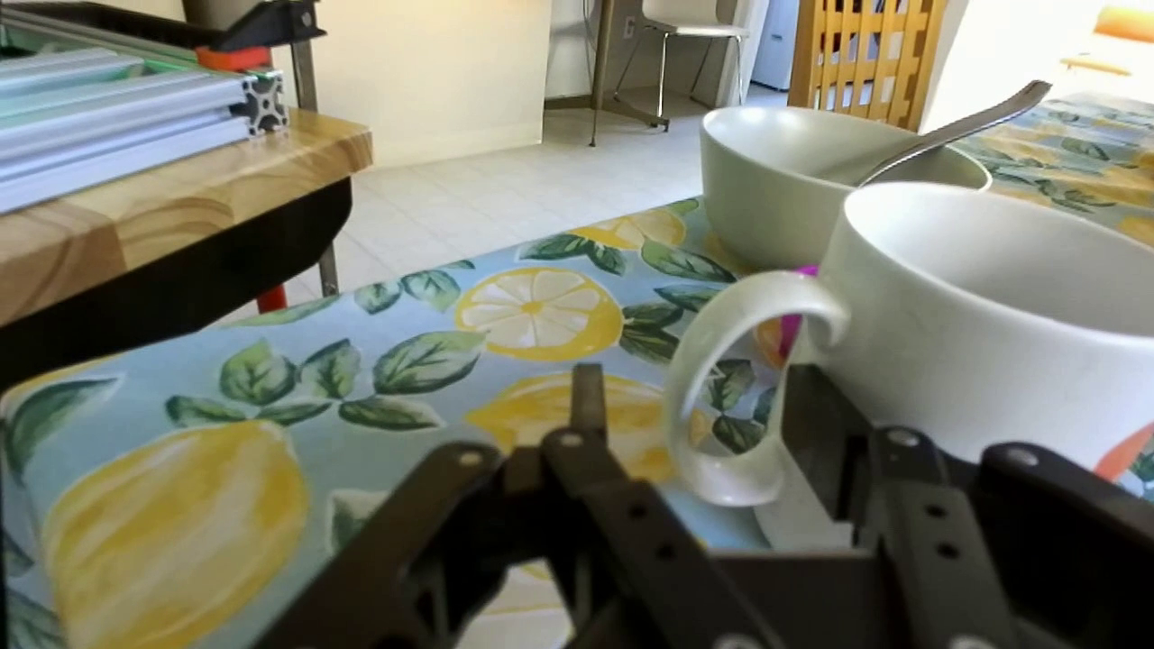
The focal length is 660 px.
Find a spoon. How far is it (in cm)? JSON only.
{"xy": [956, 134], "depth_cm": 36.7}
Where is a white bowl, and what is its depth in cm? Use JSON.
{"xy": [766, 197], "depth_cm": 31.1}
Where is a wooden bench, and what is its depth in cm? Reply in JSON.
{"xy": [180, 208], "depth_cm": 34.7}
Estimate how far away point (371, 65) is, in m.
2.32
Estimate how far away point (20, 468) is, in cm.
20.3
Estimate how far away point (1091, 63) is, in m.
3.40
